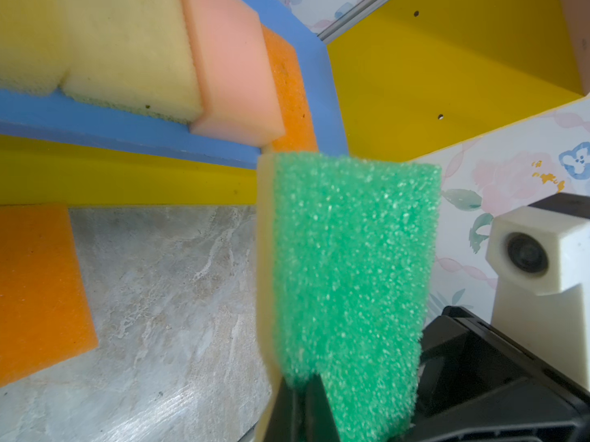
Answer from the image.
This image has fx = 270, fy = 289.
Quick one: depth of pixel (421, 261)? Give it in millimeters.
99 millimeters

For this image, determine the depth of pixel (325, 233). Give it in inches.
3.2 inches

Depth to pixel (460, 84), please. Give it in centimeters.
32.5 centimeters

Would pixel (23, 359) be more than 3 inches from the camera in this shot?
Yes

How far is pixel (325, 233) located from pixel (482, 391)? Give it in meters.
0.146 meters

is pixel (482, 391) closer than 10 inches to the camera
Yes

